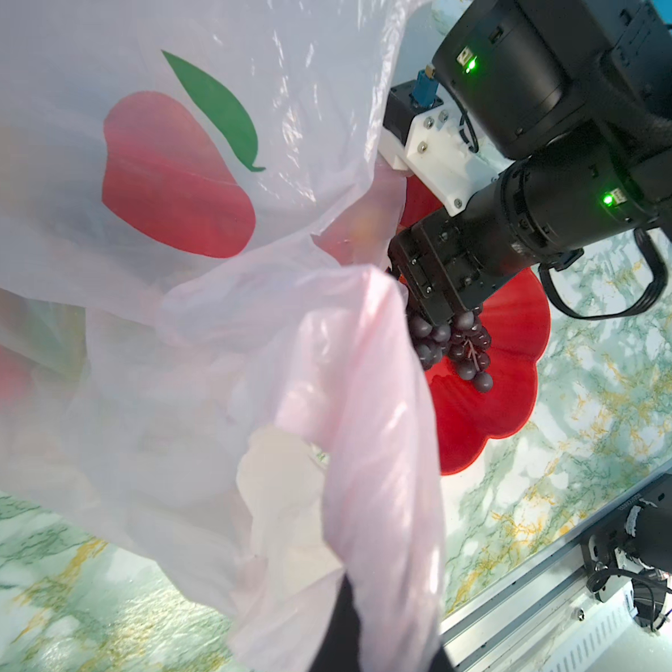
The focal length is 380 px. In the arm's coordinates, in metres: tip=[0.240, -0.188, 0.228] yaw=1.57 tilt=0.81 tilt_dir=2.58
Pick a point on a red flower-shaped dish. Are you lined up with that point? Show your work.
Red flower-shaped dish: pixel (477, 416)
Where the gripper would land if it went straight down: (372, 535)
Offset right in the picture ≈ 0.211 m
Offset up in the picture ≈ 0.016 m
Picture right, in the arm's axes = (cos(yaw), sin(yaw)) = (cos(1.57), sin(1.57)) = (0.001, 1.000)
Picture up, in the arm's axes = (-sin(yaw), cos(yaw)) = (-1.000, 0.001)
Move = offset right * picture right + offset up * picture up = 0.211 * (0.001, 1.000) + 0.016 * (-1.000, 0.001) = (-0.016, 0.211) m
Target = tip + move = (0.240, -0.188) + (-0.016, 0.211) = (0.224, 0.023) m
Distance to move = sqrt((-0.016)^2 + 0.211^2) = 0.212 m
Lined up (within 0.02 m)? 0.212 >= 0.02, so no
